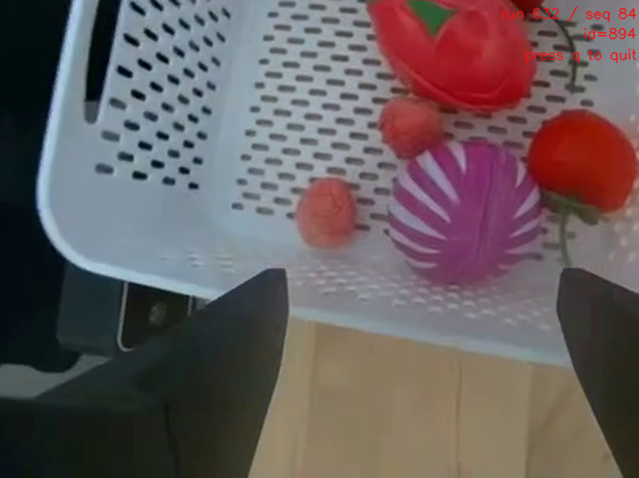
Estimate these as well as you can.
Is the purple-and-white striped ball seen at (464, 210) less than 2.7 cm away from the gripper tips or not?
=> no
